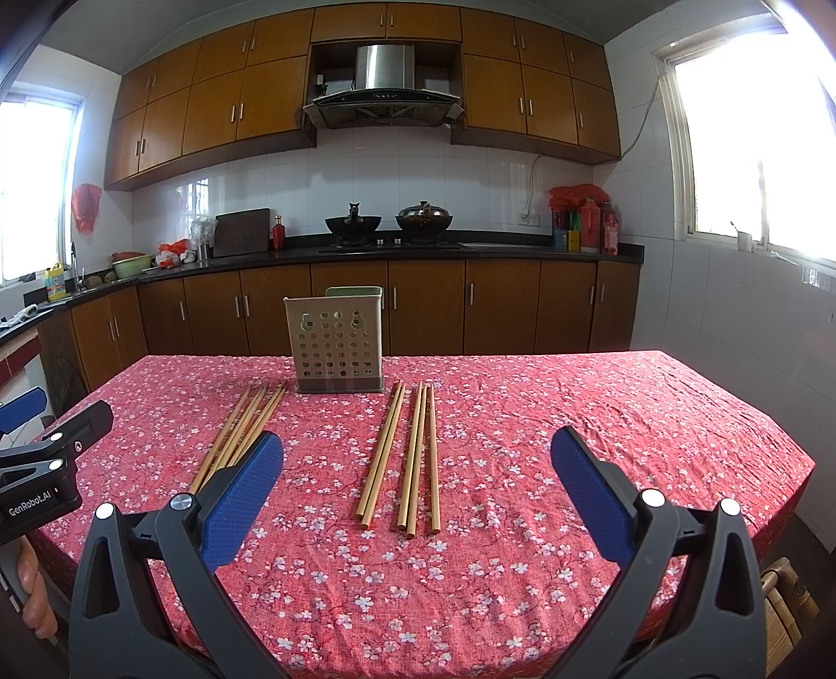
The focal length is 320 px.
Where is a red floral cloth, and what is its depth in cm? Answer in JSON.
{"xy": [491, 595], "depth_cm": 17.1}
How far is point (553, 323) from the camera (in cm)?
171.8
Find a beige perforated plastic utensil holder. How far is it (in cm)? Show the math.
Position in the image: (335, 331)
Endpoints: (291, 341), (381, 338)
Size in the image = √((381 − 291)² + (341 − 338)²) = 90 px
Actual size ≈ 12.9 cm
Depth = focal length × actual size / size in the image = 320 × 12.9 / 90 = 45.9 cm
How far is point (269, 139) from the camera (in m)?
1.48
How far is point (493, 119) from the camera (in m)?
1.51
